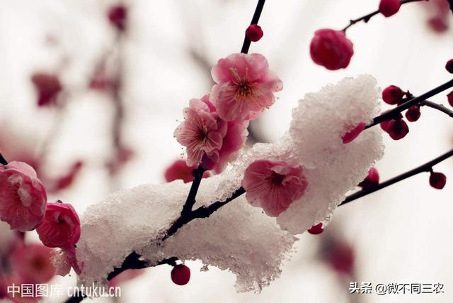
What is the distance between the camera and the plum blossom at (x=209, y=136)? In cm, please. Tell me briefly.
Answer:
In this image, the depth of the plum blossom at (x=209, y=136) is roughly 24.1cm.
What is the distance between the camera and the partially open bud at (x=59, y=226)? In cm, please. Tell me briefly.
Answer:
In this image, the depth of the partially open bud at (x=59, y=226) is roughly 25.3cm.
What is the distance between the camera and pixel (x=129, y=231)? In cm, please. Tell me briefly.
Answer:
In this image, the depth of pixel (x=129, y=231) is roughly 26.6cm.
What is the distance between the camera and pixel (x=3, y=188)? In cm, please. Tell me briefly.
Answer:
In this image, the depth of pixel (x=3, y=188) is roughly 24.7cm.
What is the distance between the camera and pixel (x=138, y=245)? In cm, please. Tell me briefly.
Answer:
In this image, the depth of pixel (x=138, y=245) is roughly 26.0cm.
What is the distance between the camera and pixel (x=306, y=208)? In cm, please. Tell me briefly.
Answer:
In this image, the depth of pixel (x=306, y=208) is roughly 23.9cm.
